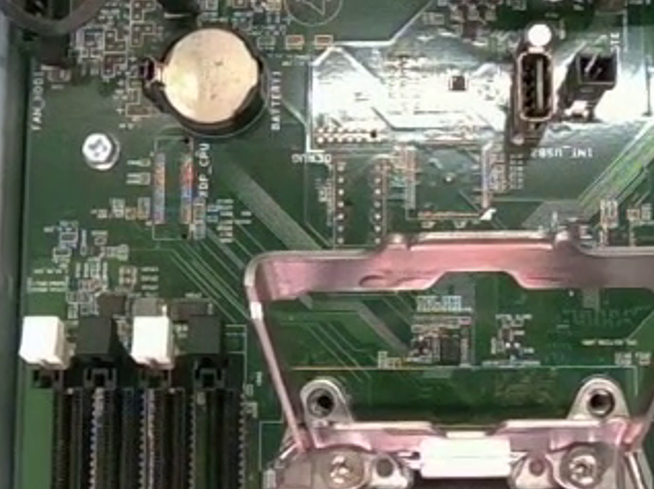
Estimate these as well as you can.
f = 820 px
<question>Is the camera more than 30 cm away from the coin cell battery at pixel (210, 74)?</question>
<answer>No.</answer>
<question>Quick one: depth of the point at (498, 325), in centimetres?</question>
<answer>16.2 cm.</answer>
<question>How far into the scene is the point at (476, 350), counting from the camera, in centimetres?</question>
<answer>16.2 cm.</answer>
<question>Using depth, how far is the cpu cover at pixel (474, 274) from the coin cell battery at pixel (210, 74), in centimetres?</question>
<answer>6.7 cm.</answer>
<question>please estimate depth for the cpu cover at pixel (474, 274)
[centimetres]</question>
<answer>16.4 cm.</answer>
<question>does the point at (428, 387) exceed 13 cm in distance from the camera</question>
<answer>Yes.</answer>
